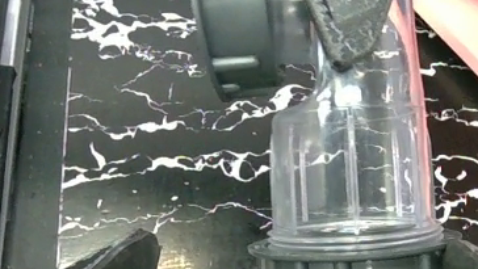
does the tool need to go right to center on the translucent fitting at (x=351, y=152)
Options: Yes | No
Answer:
Yes
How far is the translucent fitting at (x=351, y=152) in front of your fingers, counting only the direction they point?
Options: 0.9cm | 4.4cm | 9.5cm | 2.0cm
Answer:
2.0cm
